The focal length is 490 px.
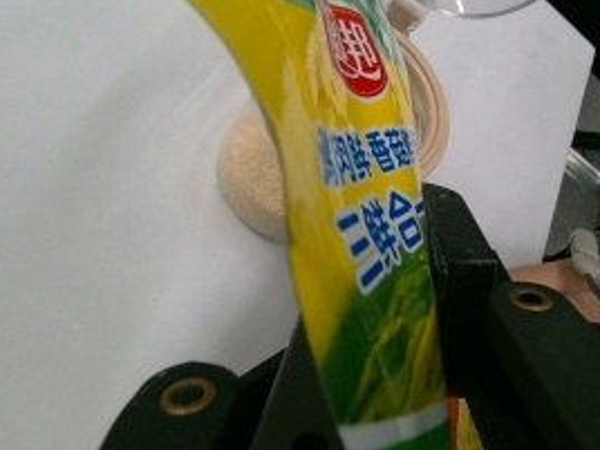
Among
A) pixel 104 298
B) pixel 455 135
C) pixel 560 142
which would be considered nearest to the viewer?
pixel 104 298

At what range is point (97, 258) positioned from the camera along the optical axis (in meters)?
0.23

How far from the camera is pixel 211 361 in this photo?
0.23 m

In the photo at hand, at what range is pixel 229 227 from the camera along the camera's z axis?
253mm

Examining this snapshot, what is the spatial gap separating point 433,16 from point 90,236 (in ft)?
0.91

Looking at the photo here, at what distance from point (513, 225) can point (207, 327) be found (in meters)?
0.22

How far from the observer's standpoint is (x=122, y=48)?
25.8cm

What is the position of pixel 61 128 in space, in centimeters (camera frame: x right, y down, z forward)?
(-10.9, -4.4, 23.6)

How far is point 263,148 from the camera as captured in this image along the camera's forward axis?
24.0cm

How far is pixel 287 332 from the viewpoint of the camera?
24.9cm

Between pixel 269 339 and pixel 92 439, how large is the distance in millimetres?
84

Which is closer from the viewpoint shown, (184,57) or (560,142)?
(184,57)

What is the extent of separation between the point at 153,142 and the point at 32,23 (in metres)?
0.08

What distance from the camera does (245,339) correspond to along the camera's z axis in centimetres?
24.0

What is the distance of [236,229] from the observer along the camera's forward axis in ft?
0.83

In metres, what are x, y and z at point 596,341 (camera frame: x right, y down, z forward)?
(0.040, 0.016, 0.061)

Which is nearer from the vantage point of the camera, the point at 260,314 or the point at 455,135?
the point at 260,314

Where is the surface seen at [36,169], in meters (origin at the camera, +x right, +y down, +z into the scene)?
(-0.115, -0.025, 0.228)

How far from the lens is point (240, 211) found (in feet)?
0.82

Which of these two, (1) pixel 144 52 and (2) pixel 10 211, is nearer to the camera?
(2) pixel 10 211

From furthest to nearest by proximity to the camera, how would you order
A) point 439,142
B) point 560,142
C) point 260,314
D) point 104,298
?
1. point 560,142
2. point 260,314
3. point 104,298
4. point 439,142

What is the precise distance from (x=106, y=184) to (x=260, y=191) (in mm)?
71

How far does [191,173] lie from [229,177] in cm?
2.2
